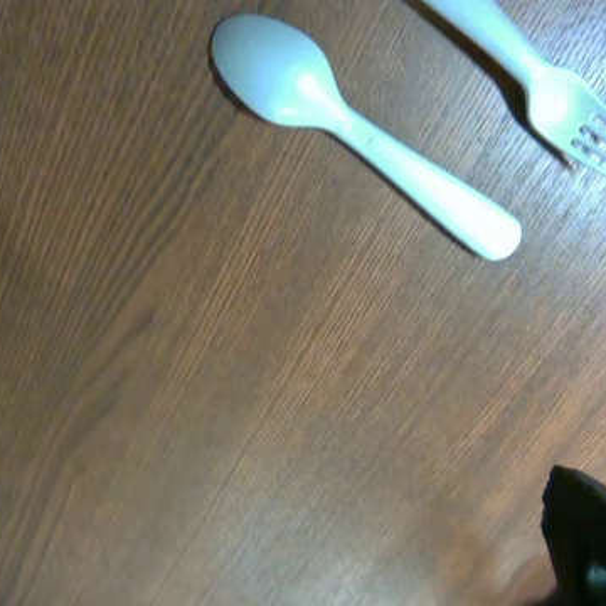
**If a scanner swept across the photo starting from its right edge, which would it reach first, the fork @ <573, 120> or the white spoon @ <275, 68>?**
The fork.

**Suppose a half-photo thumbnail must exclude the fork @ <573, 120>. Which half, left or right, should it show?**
Left.

